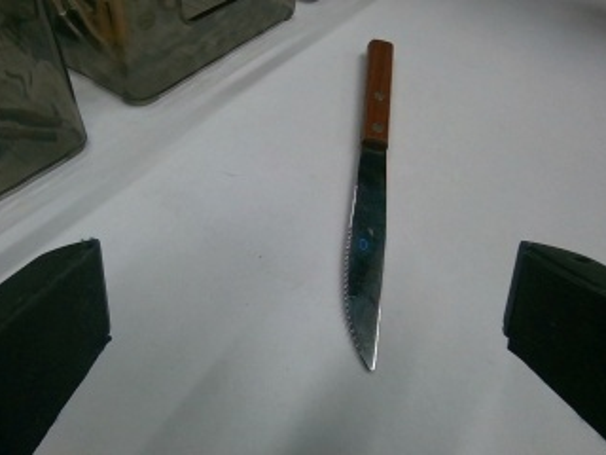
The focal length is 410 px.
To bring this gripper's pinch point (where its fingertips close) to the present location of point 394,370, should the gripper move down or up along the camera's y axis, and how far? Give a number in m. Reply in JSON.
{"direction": "down", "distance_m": 0.041}

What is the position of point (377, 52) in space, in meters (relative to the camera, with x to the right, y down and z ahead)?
(0.044, -0.104, 0.247)

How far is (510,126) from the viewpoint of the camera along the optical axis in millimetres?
241

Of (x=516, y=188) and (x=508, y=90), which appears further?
(x=508, y=90)

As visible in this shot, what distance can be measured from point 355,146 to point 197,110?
83 millimetres

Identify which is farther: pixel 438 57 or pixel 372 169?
pixel 438 57

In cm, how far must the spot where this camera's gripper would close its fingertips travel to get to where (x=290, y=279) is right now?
4.5

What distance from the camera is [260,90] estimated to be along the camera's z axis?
22.8 cm

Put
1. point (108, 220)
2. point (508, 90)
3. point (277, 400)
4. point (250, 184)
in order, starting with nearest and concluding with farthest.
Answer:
point (277, 400)
point (108, 220)
point (250, 184)
point (508, 90)

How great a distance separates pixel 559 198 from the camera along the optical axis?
20.9cm

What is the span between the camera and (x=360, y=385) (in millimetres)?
136

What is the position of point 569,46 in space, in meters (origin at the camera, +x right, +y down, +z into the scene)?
(0.193, -0.132, 0.315)

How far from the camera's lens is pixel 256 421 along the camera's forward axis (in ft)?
0.405

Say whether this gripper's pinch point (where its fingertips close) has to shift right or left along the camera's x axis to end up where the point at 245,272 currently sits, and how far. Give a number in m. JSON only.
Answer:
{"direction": "left", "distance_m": 0.022}

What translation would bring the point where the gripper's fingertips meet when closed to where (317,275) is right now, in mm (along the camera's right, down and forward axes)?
(5, 11, 46)

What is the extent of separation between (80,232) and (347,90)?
163 millimetres

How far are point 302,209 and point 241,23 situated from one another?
0.131 meters

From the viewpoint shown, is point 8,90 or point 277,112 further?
point 277,112

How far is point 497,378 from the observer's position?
0.145 metres

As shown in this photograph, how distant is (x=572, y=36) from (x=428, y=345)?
30.3 centimetres

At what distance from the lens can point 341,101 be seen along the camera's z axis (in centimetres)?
23.2

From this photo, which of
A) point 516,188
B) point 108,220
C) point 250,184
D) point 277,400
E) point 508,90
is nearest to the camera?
point 277,400

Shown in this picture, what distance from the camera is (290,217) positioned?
0.175m

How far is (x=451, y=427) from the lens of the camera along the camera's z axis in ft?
0.435

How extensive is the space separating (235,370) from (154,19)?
156 mm

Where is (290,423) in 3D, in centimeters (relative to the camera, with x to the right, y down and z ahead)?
(-0.4, 6.0, 12.5)

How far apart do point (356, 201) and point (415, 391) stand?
79mm
